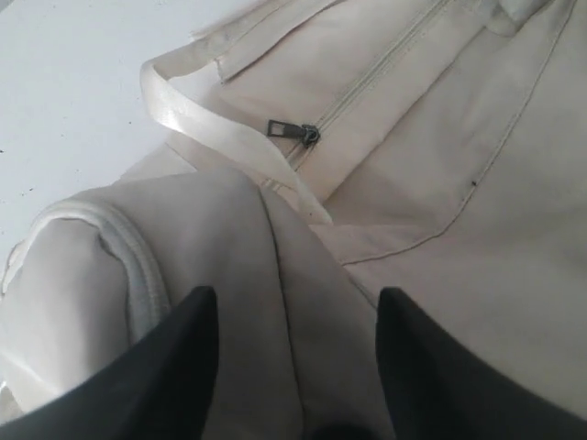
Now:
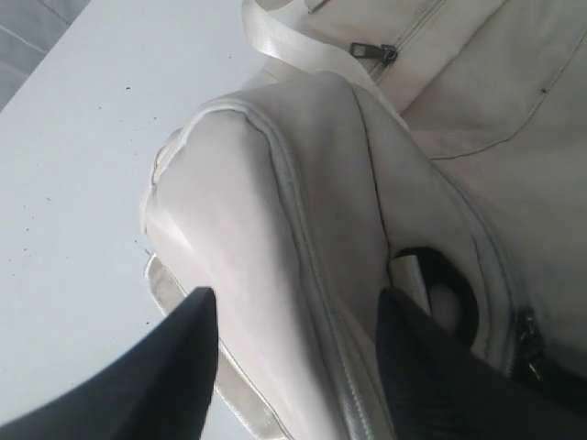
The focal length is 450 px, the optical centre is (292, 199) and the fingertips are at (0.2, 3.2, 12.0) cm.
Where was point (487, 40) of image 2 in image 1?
[414, 127]
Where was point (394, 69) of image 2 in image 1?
[316, 152]
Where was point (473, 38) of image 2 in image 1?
[399, 124]
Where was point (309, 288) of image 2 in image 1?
out of view
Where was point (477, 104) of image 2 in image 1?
[406, 194]
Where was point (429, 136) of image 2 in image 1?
[355, 231]
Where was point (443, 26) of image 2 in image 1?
[368, 109]
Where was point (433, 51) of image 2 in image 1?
[358, 136]
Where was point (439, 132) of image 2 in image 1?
[366, 226]
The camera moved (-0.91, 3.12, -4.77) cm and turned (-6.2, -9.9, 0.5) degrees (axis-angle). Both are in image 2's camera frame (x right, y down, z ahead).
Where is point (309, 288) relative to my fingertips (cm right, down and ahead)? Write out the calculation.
In image 1: out of view, so can't triangulate
Depth ≈ 15.5 cm
Right of the camera = (x - centre x) · depth / focal length = (309 - 292) · 15.5 / 450 = 0.6 cm
Down from the camera = (y - centre y) · depth / focal length = (288 - 199) · 15.5 / 450 = 3.1 cm
From the fingertips = (right, down, depth) - fingertips = (0.6, 3.1, 15.5) - (0.2, 3.2, 12.0) = (0.4, -0.1, 3.5) cm
Between the fingers? no
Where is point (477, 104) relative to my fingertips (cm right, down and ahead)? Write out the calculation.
In image 1: (406, 194)
Lens distortion: small
Without the rotation = (406, 194) rotated by (6.2, 9.9, -0.5) degrees = (494, 142)
Parallax in y = 142 - 104 = 38 px
Pixels from centre = 142 - 199 = -57 px
Depth = (focal length · move down - pixels from centre · move ahead) / parallax = (450 · 3.12 - (-57) · (-4.77)) / 38 = (1404 - 271.89) / 38 = 1132.11 / 38 = 29.8 cm
Right of the camera = (x - centre x) · depth / focal length = (477 - 292) · 29.8 / 450 = 12.3 cm
Down from the camera = (y - centre y) · depth / focal length = (104 - 199) · 29.8 / 450 = -6.3 cm
From the fingertips = (right, down, depth) - fingertips = (12.3, -6.3, 29.8) - (0.2, 3.2, 12.0) = (12.1, -9.5, 17.8) cm
Between the fingers? no
